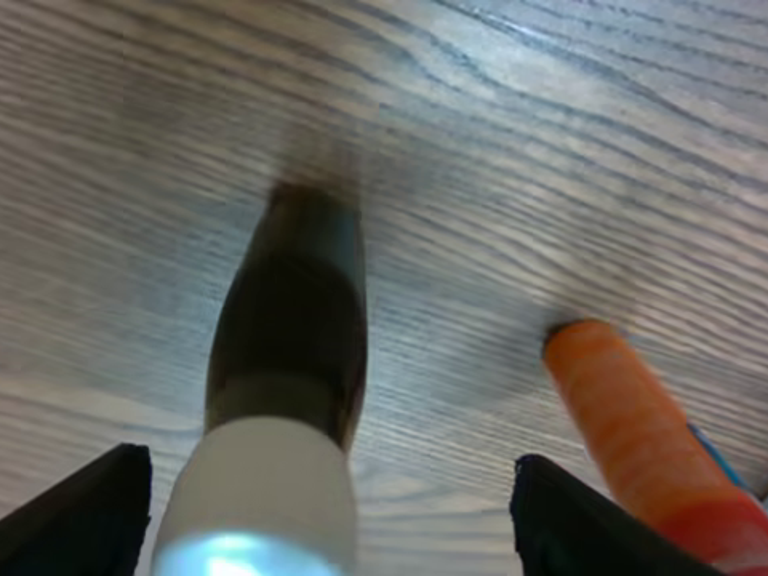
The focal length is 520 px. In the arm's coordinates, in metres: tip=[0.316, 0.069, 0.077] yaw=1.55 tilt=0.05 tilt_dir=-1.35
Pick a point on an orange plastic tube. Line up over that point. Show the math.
Orange plastic tube: at (668, 480)
Where the gripper would land: (339, 275)
Offset right in the picture ≈ 0.079 m
Offset up in the picture ≈ -0.020 m
Picture right, in the arm's axes = (cos(yaw), sin(yaw)) = (cos(1.55), sin(1.55)) = (0.021, 1.000)
Picture up, in the arm's axes = (-sin(yaw), cos(yaw)) = (-1.000, 0.021)
Move = offset right × picture right + offset up × picture up = 0.079 × (0.021, 1.000) + (-0.020) × (-1.000, 0.021) = (0.022, 0.079) m
New position = tip + move = (0.316, 0.069) + (0.022, 0.079) = (0.338, 0.148) m
Distance to move = √(0.022² + 0.079²) = 0.082 m
Lined up before the move (within 0.02 m)? 0.082 ≥ 0.02, so no
